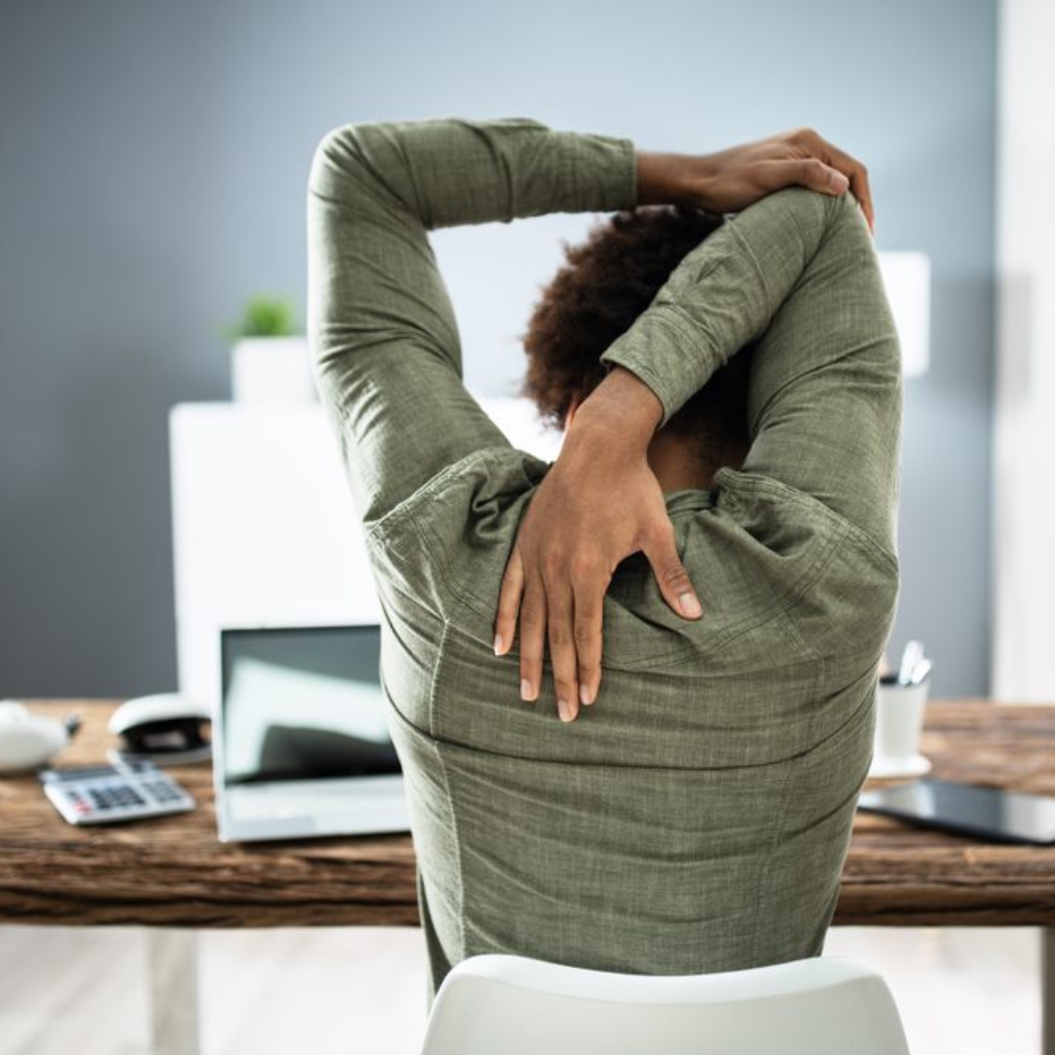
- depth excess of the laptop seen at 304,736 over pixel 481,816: 1.9ft.
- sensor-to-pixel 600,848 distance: 3.2ft.
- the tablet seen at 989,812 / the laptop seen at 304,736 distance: 2.3ft.
